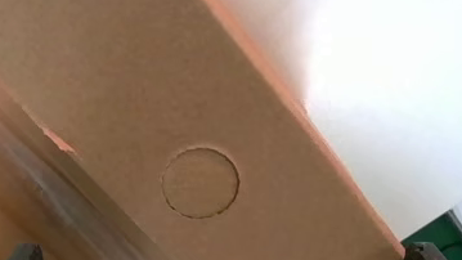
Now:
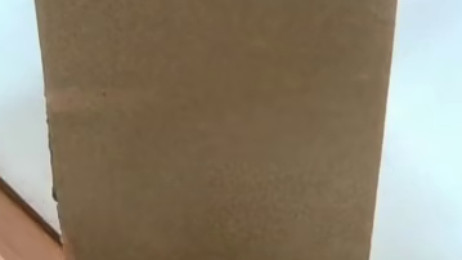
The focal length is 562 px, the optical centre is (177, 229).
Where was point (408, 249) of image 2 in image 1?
[433, 115]
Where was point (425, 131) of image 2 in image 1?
out of view
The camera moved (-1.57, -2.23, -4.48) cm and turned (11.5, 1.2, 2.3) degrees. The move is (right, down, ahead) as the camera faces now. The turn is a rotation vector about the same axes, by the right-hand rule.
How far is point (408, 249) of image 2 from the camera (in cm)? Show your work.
Same point in image 1: (433, 115)
Lens distortion: small
With the camera's turn undone = (433, 115) rotated by (-11.5, -1.2, -2.3) degrees = (411, 220)
Parallax in y = 220 − 249 = -29 px
Pixels from centre = 220 − 229 = -9 px
Depth = (focal length × move down − pixels from centre × move ahead) / parallax = (562 × (-2.23) − (-9) × (-4.48)) / (-29) = (-1253.26 − 40.32) / (-29) = -1293.58 / (-29) = 44.6 cm
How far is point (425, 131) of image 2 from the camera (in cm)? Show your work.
Same point in image 1: out of view, so can't triangulate
Depth ≈ 42.0 cm
